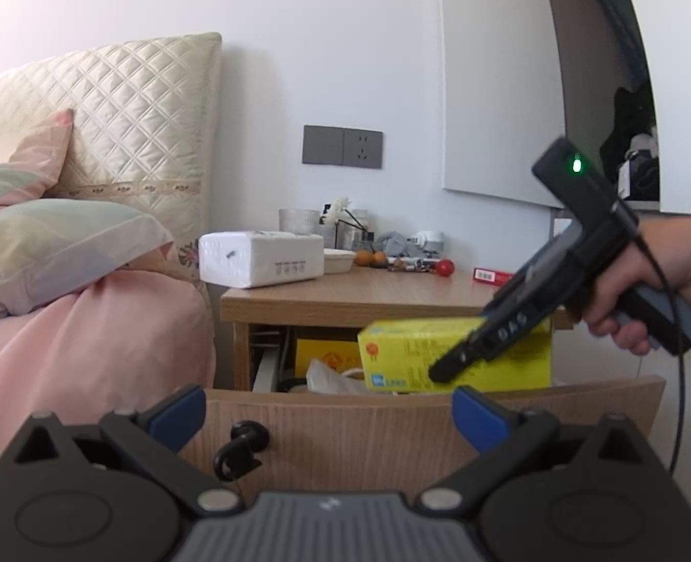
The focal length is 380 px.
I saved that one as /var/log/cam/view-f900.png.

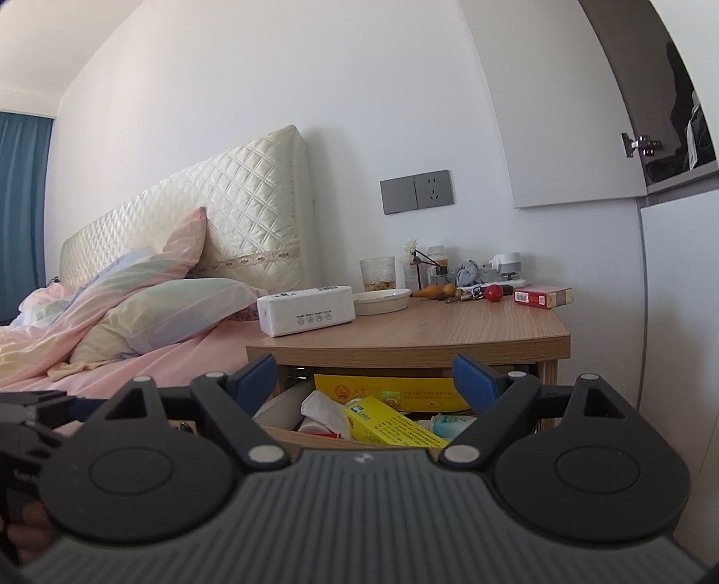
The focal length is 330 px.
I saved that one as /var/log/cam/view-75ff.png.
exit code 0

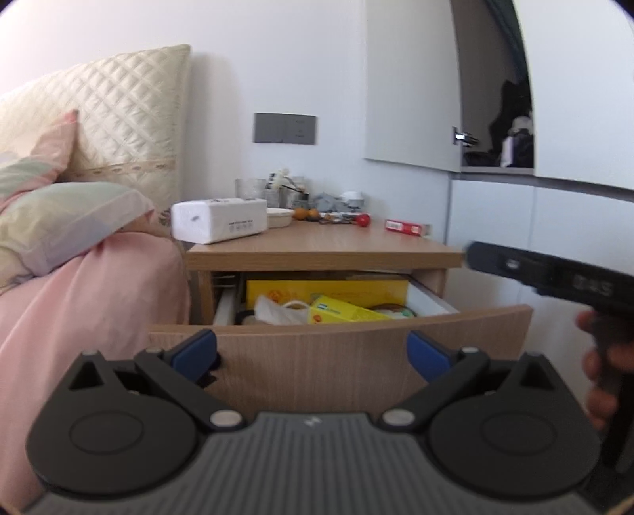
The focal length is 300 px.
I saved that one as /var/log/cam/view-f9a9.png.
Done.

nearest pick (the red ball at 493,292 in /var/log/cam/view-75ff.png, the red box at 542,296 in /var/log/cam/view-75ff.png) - the red box
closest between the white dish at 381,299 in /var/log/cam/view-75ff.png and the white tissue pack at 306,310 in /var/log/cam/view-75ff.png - the white tissue pack
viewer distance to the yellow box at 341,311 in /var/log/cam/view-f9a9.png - 36.6 centimetres
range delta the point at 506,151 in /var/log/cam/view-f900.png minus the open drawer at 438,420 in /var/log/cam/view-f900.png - 58.8 centimetres
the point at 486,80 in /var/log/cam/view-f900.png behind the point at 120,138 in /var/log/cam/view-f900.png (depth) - 19.7 centimetres
